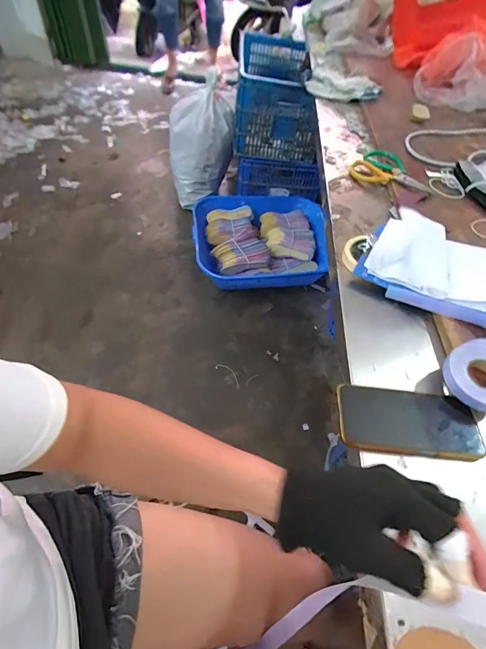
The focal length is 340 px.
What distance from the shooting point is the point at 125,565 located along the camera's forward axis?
37.2cm

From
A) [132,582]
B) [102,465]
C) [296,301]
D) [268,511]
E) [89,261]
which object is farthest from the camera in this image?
[89,261]

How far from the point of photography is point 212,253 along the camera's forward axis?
1.434 meters

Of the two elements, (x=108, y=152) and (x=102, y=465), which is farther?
(x=108, y=152)

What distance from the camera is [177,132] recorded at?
1507 millimetres

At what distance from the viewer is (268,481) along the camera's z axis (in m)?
0.261

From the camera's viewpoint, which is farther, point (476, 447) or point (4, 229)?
point (4, 229)

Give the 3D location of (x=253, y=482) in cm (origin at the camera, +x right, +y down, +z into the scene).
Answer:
(0.8, 12.2, 26.2)

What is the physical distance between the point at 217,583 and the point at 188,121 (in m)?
1.651

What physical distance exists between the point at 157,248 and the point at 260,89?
76.5 cm

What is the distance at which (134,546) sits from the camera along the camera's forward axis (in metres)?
0.388

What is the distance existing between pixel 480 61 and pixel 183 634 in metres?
1.289

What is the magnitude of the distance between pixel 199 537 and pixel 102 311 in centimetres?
122.4

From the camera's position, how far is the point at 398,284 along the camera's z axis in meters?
0.511

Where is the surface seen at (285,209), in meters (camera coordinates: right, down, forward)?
(0.200, -0.546, 1.610)

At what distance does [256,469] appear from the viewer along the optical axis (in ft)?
0.888

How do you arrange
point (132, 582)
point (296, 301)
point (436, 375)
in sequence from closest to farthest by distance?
1. point (132, 582)
2. point (436, 375)
3. point (296, 301)

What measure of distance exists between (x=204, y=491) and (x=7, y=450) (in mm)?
146

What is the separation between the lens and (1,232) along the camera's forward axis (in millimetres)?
1544

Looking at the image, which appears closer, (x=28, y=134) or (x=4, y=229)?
(x=4, y=229)

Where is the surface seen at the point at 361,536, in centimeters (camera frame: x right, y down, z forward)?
(8.0, 14.2, 22.8)

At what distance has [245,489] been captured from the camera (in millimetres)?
264

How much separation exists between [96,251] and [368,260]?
136.4 cm
